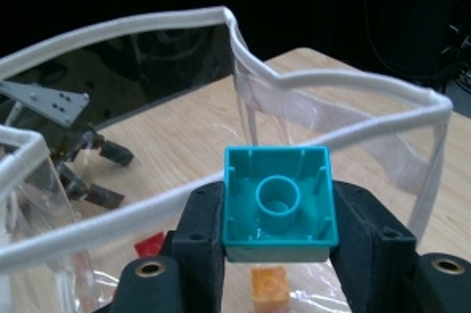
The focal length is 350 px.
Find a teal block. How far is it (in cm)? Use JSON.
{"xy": [279, 220], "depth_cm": 9.6}
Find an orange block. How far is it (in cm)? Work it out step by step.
Pixel: (269, 289)
Endpoints: (251, 290), (288, 287)
Size in the image = √((288 - 251)² + (290 - 287)²) = 37 px
True size ≈ 3.2 cm
Distance from the camera = focal length · true size / size in the image = 350 · 3.2 / 37 = 30.3 cm
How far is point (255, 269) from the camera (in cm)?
31.2
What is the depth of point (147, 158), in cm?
47.3
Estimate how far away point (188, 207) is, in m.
0.088
